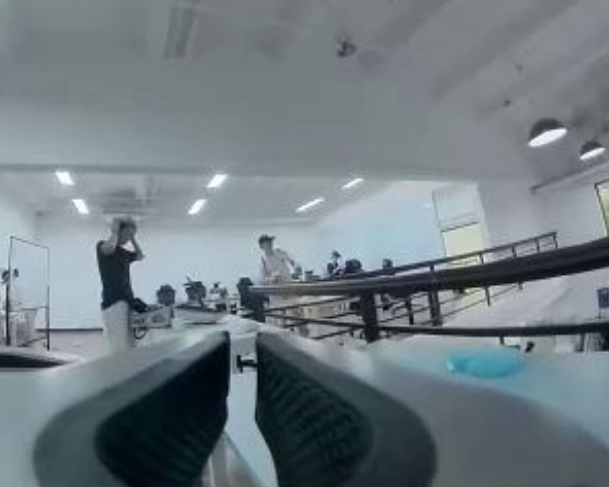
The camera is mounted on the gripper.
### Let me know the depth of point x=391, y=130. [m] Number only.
4.23

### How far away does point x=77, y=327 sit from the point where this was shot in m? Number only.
5.12

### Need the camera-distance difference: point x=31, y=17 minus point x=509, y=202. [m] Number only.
-4.30

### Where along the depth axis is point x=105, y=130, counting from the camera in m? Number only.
2.40

